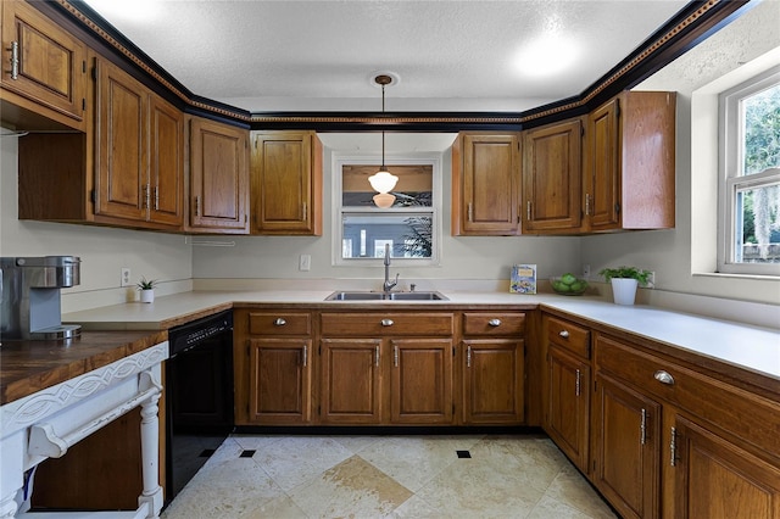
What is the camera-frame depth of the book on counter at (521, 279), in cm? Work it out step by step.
Edges: (523, 264), (523, 294)
Actual size across the line of sight ≈ 23.6 cm
Apparent size = 294 - 264 = 30 px
Focal length ≈ 360 px
Distance from the camera = focal length × actual size / apparent size = 360 × 23.6 / 30 = 283.2 cm
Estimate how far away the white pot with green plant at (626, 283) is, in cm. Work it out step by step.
Edges: (599, 274), (652, 274)
Actual size across the line of sight ≈ 32.5 cm
Apparent size = 652 - 599 = 53 px
Distance from the camera = focal length × actual size / apparent size = 360 × 32.5 / 53 = 220.8 cm
